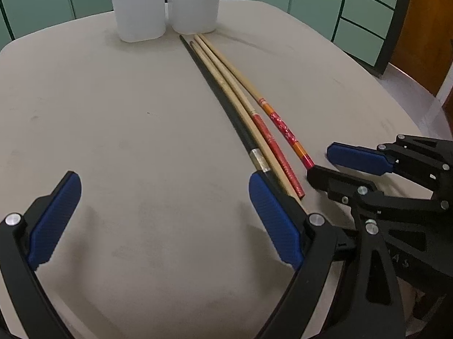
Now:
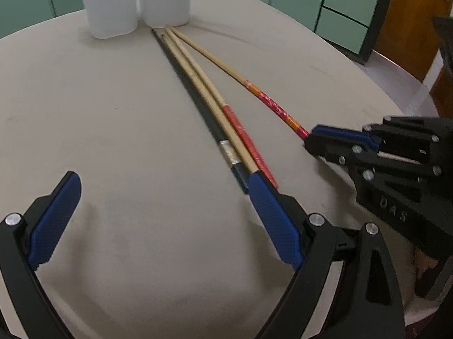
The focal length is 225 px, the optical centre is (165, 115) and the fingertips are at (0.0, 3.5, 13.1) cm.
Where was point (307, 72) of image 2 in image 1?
[330, 85]
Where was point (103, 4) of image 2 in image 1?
[131, 8]
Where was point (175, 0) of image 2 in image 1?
[204, 7]
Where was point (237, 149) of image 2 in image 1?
[267, 158]
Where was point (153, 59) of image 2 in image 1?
[181, 65]
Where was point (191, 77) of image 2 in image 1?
[222, 85]
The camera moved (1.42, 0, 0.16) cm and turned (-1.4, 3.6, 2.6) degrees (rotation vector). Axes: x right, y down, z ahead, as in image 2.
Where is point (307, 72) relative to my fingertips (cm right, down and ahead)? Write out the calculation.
In image 1: (330, 85)
Lens distortion: too large to triangulate
Depth by eye: about 21.5 cm
Right of the camera: about 16.1 cm
Down from the camera: about -4.9 cm
Offset = (right, down, depth) - fingertips = (16.1, -4.9, 21.5) - (0.0, 3.5, 13.1) = (16.1, -8.4, 8.4) cm
Would the fingertips close on that exact spot? no
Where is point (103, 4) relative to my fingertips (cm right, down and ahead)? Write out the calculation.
In image 1: (131, 8)
Lens distortion: too large to triangulate
Depth by eye: about 24.6 cm
Right of the camera: about -7.7 cm
Down from the camera: about -13.7 cm
Offset = (right, down, depth) - fingertips = (-7.7, -13.7, 24.6) - (0.0, 3.5, 13.1) = (-7.7, -17.2, 11.5) cm
Would the fingertips close on that exact spot? no
